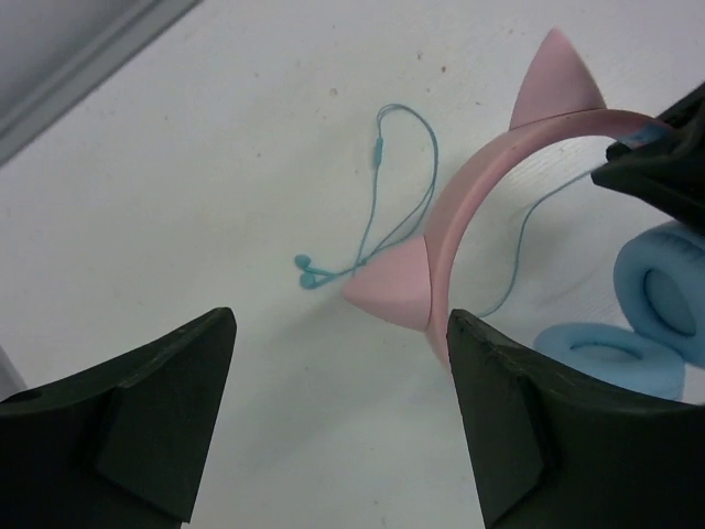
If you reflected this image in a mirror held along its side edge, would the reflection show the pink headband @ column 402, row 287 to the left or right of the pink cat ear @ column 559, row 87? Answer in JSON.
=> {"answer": "right"}
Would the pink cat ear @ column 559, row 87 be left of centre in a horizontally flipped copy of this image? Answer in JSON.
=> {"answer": "yes"}
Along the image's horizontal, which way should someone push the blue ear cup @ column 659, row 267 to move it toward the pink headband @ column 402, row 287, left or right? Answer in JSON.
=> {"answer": "left"}
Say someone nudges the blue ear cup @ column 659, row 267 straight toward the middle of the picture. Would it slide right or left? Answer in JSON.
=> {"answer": "left"}
